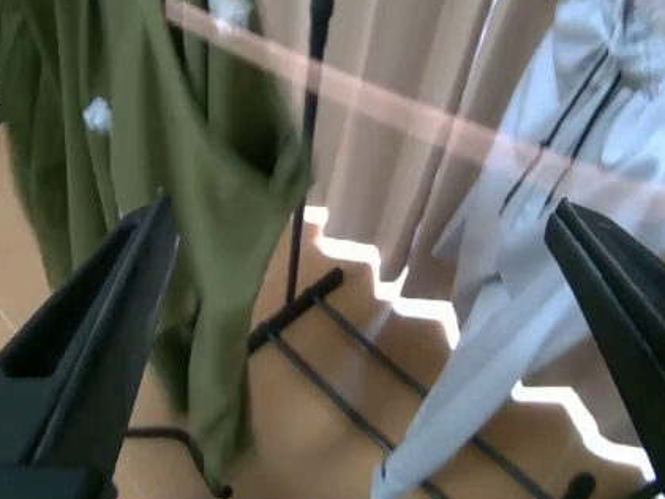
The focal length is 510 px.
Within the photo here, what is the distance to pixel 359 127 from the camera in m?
1.10

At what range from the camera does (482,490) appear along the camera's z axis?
1053mm

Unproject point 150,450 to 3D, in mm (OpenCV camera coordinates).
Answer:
(-369, 409, 1037)

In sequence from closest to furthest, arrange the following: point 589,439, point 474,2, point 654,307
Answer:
1. point 654,307
2. point 474,2
3. point 589,439

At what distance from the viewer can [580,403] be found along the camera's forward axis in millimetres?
1163

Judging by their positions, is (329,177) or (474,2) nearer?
(474,2)

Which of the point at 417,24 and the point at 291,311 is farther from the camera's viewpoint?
the point at 291,311

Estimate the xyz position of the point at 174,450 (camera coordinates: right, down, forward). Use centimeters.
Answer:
(-32.1, 40.9, 103.9)

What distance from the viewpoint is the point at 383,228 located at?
127.5 cm

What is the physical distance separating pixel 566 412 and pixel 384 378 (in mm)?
417

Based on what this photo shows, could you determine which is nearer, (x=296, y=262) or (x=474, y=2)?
(x=474, y=2)

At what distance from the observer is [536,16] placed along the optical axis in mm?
764

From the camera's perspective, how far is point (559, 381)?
117.8cm

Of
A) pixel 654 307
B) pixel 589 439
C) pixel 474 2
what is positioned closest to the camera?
pixel 654 307

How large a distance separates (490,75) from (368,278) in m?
0.62

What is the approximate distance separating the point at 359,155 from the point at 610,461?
0.86 meters

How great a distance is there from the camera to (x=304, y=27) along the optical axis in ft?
3.36

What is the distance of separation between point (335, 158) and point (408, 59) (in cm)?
35.2

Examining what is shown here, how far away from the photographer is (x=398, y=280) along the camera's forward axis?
4.373 ft

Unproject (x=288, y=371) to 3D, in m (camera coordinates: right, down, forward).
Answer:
(-0.099, 0.274, 1.152)

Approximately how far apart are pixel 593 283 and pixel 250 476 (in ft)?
3.37

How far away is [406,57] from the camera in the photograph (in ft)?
3.02

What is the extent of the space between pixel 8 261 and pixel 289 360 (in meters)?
0.78
